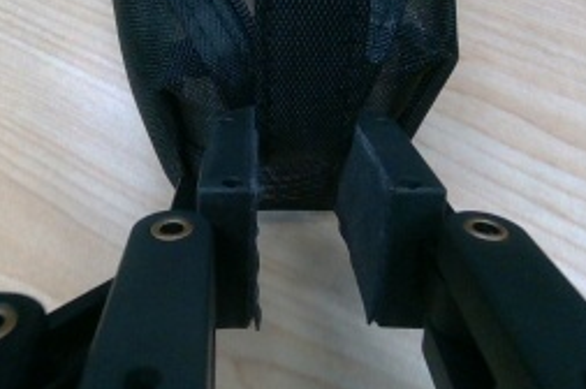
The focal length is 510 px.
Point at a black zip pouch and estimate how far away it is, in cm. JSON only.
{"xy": [228, 12], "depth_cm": 9.1}
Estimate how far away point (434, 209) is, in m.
0.074
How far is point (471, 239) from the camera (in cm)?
6.9
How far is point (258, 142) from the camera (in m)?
0.093
